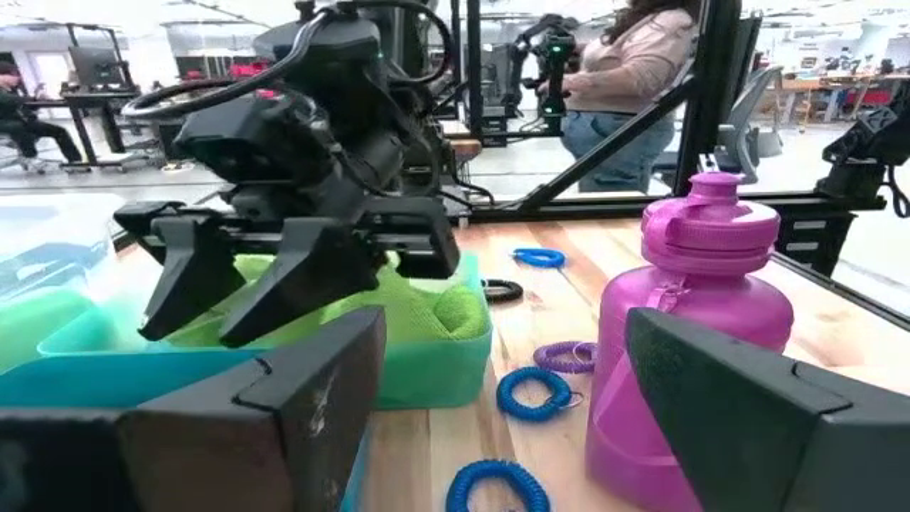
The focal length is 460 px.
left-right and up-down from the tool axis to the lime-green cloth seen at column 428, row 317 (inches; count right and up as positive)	-1.2, -3.4
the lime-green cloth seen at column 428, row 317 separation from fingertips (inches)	8.0
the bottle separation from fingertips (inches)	5.3
